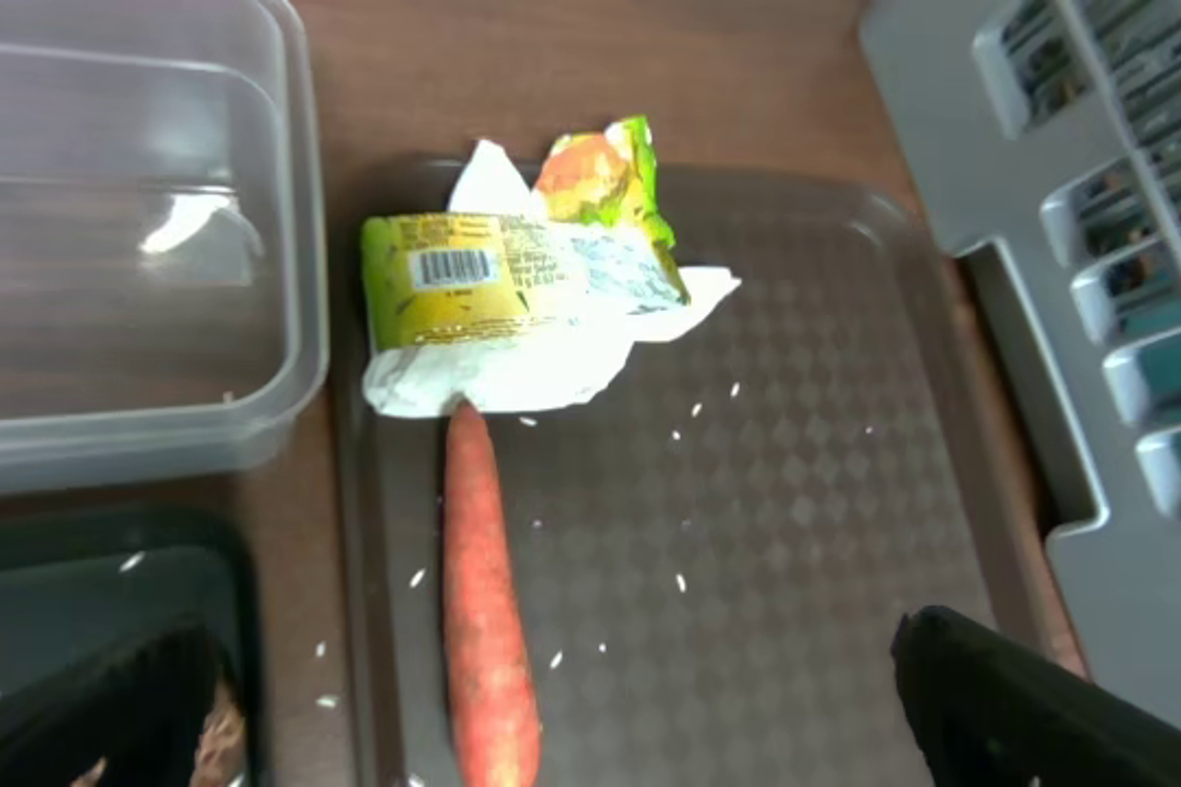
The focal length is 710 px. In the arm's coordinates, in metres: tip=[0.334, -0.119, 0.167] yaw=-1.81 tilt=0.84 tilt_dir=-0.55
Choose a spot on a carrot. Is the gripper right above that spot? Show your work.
Carrot: pixel (490, 670)
Going straight down, the gripper lands at: (401, 639)
Offset right in the picture ≈ 0.027 m
Offset up in the picture ≈ -0.009 m
Picture right, in the arm's axes = (cos(yaw), sin(yaw)) = (cos(-1.81), sin(-1.81)) = (-0.237, -0.972)
Picture up, in the arm's axes = (-sin(yaw), cos(yaw)) = (0.972, -0.237)
Move = offset right × picture right + offset up × picture up = 0.027 × (-0.237, -0.972) + (-0.009) × (0.972, -0.237) = (-0.015, -0.024) m
Goal = tip + move = (0.334, -0.119) + (-0.015, -0.024) = (0.319, -0.143) m
Length of the move = √((-0.015)² + (-0.024)²) = 0.028 m
Lined up (within 0.02 m)? 0.028 ≥ 0.02, so no
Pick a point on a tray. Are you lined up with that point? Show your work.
Tray: pixel (738, 532)
Going straight down, the gripper lands at: (401, 639)
Offset right in the picture ≈ 0.138 m
Offset up in the picture ≈ 0.044 m
Picture right, in the arm's axes = (cos(yaw), sin(yaw)) = (cos(-1.81), sin(-1.81)) = (-0.237, -0.972)
Picture up, in the arm's axes = (-sin(yaw), cos(yaw)) = (0.972, -0.237)
Move = offset right × picture right + offset up × picture up = 0.138 × (-0.237, -0.972) + 0.044 × (0.972, -0.237) = (0.010, -0.145) m
Goal = tip + move = (0.334, -0.119) + (0.010, -0.145) = (0.344, -0.264) m
Length of the move = √(0.010² + (-0.145)²) = 0.145 m
Lined up (within 0.02 m)? 0.145 ≥ 0.02, so no
